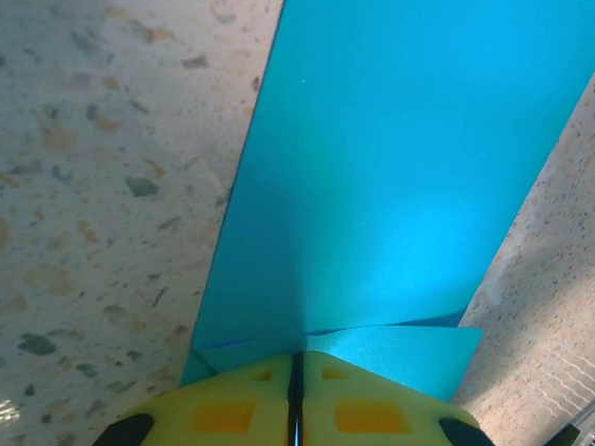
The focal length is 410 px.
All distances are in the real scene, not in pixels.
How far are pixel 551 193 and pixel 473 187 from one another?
46 mm

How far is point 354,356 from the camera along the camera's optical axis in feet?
0.352

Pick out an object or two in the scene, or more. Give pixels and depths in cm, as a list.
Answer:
- paper [395,157]: 8.5 cm

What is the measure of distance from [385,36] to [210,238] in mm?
45

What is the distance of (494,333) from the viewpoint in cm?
16.4

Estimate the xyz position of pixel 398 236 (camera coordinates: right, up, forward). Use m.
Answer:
(0.024, -0.003, 0.098)

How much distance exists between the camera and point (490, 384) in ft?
0.631

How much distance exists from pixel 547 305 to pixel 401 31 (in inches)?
6.55

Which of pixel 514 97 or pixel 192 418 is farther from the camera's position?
pixel 514 97

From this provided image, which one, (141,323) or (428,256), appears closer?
(141,323)

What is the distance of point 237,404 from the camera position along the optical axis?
68 mm

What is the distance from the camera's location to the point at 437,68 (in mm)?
81

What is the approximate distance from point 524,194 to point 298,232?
0.274 ft

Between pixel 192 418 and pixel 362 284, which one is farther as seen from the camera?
pixel 362 284

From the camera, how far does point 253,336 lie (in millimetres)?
82

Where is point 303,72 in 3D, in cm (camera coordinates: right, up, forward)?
(0.1, 2.3, 6.3)

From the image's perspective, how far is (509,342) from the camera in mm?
180

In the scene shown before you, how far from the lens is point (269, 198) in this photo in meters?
0.070
